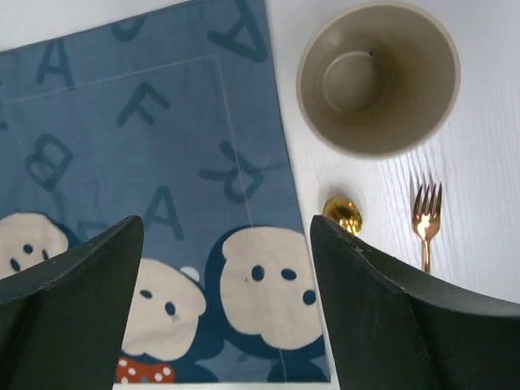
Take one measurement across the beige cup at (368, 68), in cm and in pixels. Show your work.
True span ≈ 8.6 cm
Edges: (326, 26), (432, 132)
Apparent span = sqrt((432 - 326)^2 + (132 - 26)^2) = 150 px
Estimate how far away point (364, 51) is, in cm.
31.2
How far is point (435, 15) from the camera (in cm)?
29.8
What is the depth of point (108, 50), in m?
0.365
